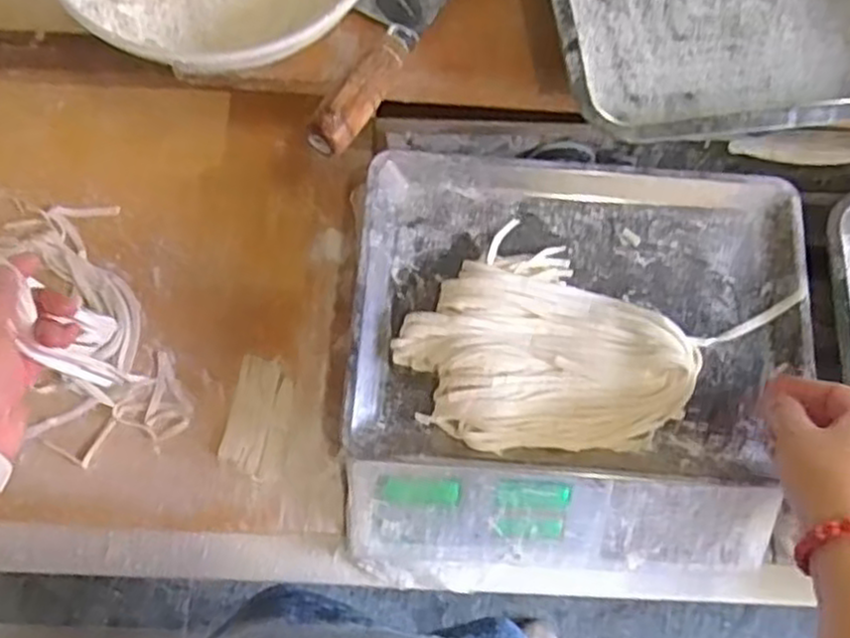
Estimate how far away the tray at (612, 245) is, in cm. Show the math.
Edge pixels: (354, 316), (811, 316)
True size ≈ 34.4 cm
Size in pixels = 811 - 354 = 457 px
Focal length ≈ 750 px
Distance = focal length × true size / size in pixels = 750 × 34.4 / 457 = 56.5 cm
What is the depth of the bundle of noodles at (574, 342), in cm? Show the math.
Edge pixels: (392, 360), (805, 290)
True size ≈ 30.6 cm
Size in pixels = √((805 - 392)² + (360 - 290)²) = 419 px
Distance = focal length × true size / size in pixels = 750 × 30.6 / 419 = 54.8 cm
